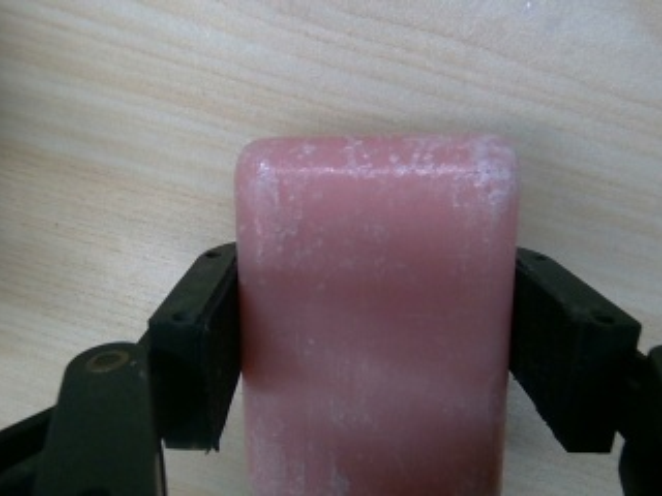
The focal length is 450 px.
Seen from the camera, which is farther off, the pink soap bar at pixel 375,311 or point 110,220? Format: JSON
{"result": "point 110,220"}

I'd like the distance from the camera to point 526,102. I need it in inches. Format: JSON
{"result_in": 3.9}

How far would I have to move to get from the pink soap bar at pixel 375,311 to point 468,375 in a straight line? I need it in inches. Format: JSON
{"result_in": 0.8}

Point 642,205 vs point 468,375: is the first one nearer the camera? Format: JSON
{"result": false}

